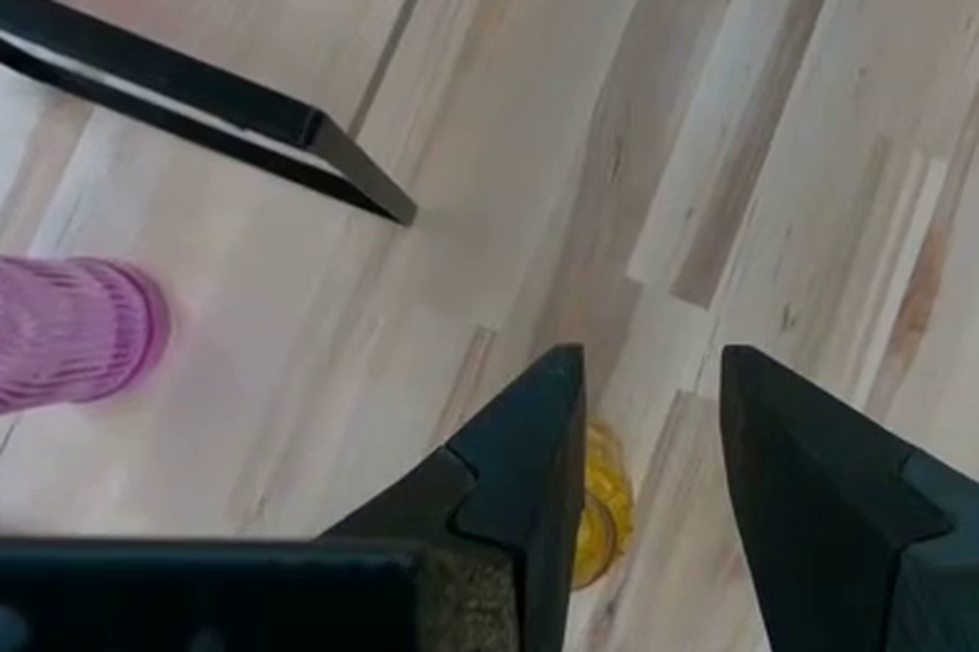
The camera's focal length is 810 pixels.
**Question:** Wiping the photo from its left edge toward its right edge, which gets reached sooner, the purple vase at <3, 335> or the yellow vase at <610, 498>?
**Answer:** the purple vase

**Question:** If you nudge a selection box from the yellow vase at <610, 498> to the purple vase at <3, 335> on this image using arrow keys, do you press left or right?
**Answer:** left

